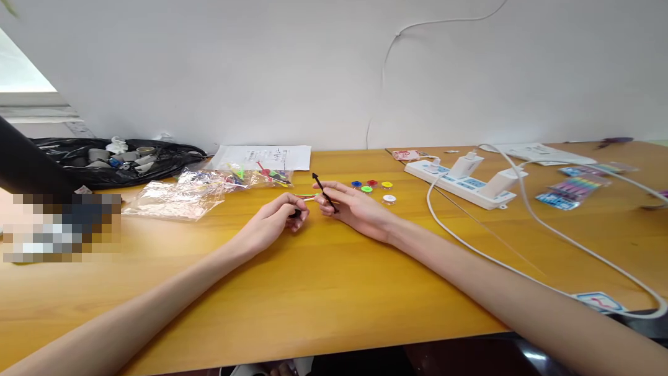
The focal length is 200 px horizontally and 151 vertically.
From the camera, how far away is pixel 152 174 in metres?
0.410

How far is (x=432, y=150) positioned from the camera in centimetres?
68.4

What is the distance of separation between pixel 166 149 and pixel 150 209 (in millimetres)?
250

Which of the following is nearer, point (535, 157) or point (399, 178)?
point (399, 178)

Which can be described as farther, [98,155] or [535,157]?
[535,157]

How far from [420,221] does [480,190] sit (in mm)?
162

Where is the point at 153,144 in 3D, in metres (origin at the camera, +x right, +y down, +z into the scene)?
(-0.500, -0.163, 0.497)

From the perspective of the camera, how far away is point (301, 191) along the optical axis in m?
0.427

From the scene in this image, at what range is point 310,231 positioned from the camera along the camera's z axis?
31.1 cm

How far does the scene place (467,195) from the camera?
425 mm

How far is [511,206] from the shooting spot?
419 mm

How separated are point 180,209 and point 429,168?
0.541 metres

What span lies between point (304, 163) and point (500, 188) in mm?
410

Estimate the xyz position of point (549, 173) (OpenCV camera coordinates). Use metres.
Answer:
(0.576, -0.052, 0.602)

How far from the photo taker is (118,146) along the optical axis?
477 mm

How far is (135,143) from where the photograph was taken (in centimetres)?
49.3

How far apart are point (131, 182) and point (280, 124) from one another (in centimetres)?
45.9

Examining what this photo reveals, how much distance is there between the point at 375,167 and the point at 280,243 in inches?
15.05

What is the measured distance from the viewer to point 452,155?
2.260ft

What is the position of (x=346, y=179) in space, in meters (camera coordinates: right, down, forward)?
(0.029, -0.026, 0.479)
